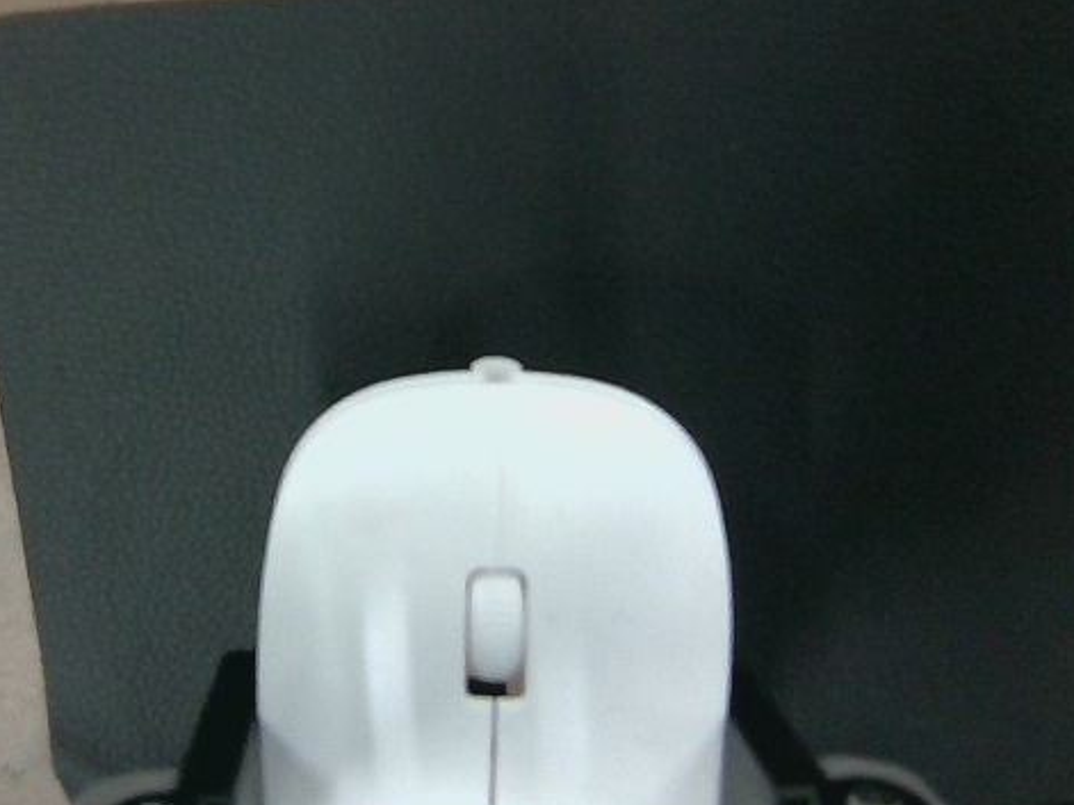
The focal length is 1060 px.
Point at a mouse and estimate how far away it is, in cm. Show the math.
Position in the image: (495, 637)
Endpoints: (261, 611), (730, 611)
Span in the image = 730 - 261 = 469 px
True span ≈ 5.9 cm
Distance = focal length · true span / span in the image = 1060 · 5.9 / 469 = 13.3 cm
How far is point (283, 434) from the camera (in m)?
0.16
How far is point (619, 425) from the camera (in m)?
0.13
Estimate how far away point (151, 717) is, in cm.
17.3
